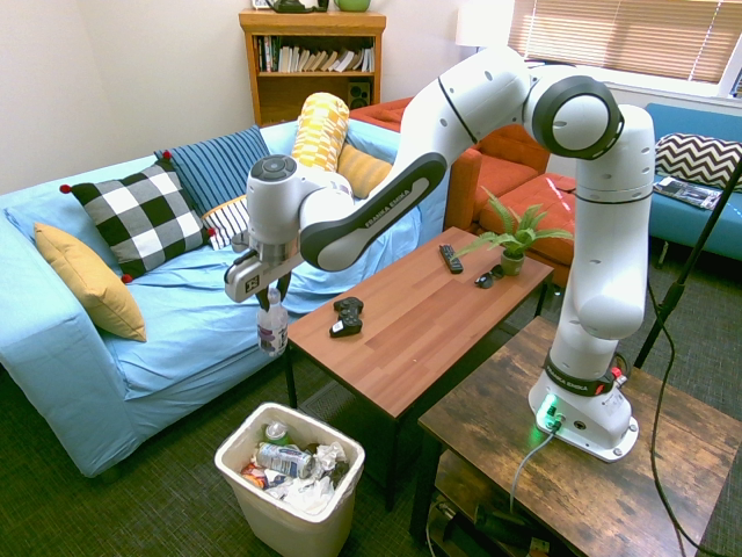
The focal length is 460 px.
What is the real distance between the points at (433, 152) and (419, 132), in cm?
3.4
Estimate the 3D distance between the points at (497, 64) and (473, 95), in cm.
5.0
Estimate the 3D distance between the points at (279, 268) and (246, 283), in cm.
7.9
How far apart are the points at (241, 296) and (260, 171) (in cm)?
24.1
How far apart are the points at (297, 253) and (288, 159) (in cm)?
21.4
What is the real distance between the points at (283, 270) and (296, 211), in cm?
17.0
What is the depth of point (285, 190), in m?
0.709
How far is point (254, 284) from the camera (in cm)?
84.1
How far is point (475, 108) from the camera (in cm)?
63.8
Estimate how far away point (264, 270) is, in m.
0.845
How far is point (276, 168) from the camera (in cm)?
71.1
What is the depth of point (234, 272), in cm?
79.6
